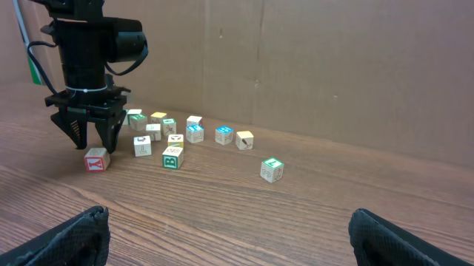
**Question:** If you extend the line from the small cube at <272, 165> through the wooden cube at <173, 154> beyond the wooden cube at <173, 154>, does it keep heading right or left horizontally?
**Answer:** left

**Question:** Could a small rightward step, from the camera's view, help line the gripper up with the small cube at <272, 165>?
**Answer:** yes

